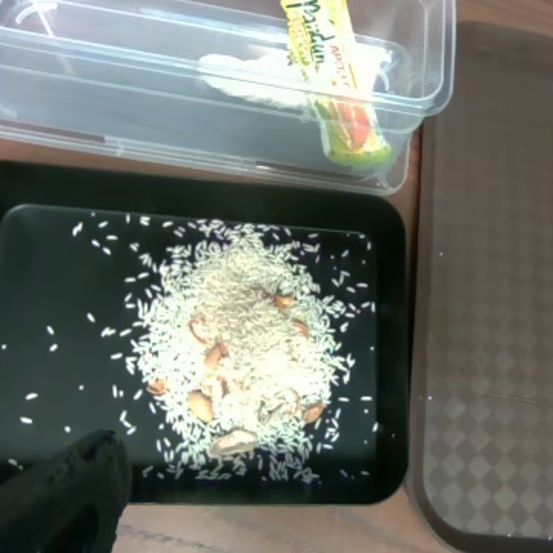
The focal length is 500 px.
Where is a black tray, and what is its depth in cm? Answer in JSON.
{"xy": [20, 277], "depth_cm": 30.9}
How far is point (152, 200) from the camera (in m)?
0.327
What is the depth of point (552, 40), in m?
0.435
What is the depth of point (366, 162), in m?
0.347
